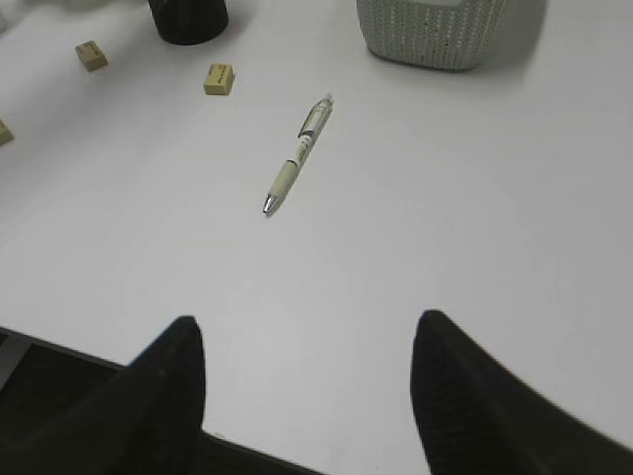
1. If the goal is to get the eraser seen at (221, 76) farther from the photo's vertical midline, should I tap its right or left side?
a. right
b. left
a.
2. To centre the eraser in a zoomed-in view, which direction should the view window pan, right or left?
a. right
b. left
b.
